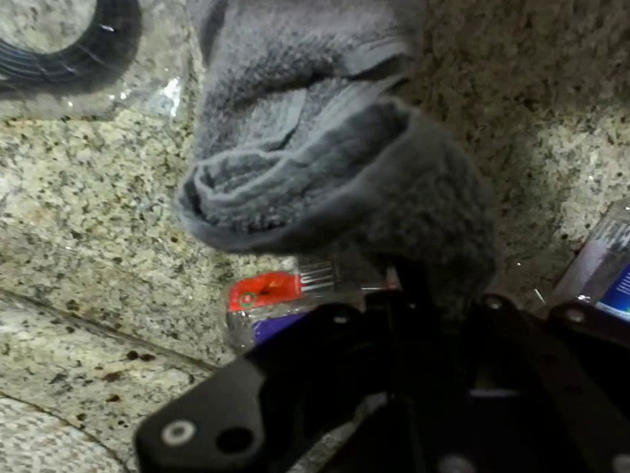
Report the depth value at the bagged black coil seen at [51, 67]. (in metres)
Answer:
0.373 metres.
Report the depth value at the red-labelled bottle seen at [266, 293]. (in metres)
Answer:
0.437 metres.
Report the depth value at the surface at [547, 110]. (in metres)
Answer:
0.408 metres.
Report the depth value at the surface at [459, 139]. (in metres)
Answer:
0.422 metres.
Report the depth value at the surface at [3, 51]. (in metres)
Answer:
0.369 metres.
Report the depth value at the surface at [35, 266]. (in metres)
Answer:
0.427 metres.
